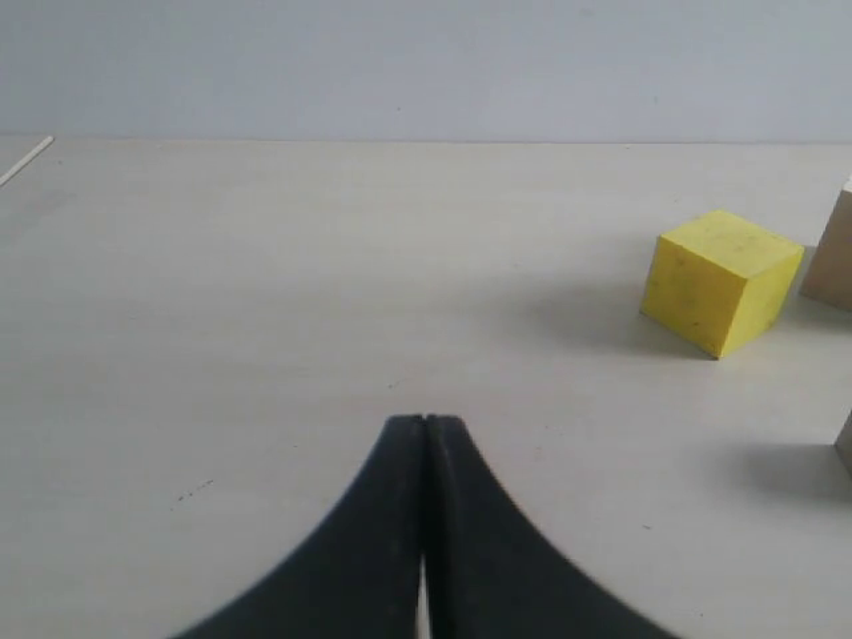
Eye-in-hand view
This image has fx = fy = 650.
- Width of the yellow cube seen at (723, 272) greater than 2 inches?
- Yes.
